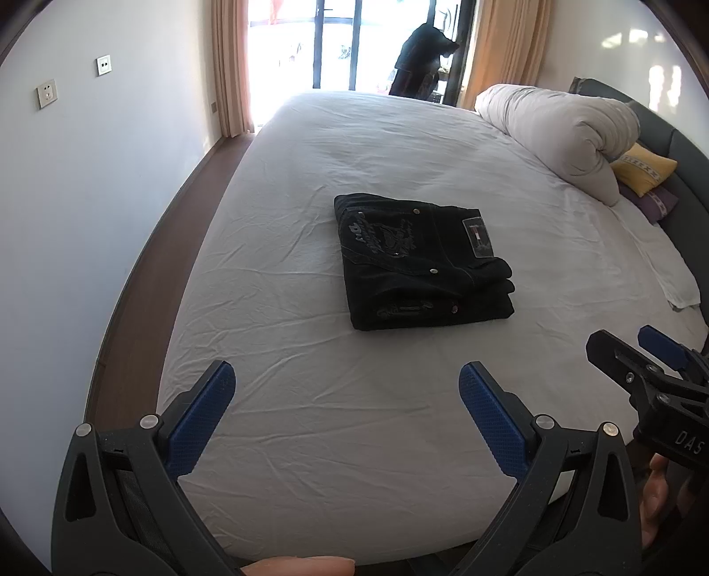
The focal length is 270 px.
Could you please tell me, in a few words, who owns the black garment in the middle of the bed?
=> Can't tell from the photo.
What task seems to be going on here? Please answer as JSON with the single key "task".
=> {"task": "folding clothes on a bed"}
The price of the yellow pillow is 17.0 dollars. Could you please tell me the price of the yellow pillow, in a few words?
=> 17.0 dollars
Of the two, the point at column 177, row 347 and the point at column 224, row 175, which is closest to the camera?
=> The point at column 177, row 347.
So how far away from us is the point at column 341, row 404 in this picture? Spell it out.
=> Ten inches.
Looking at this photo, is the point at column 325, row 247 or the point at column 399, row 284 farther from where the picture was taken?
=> The point at column 325, row 247.
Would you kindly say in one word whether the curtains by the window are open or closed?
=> Open
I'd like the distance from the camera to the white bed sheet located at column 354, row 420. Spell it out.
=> Nine inches.
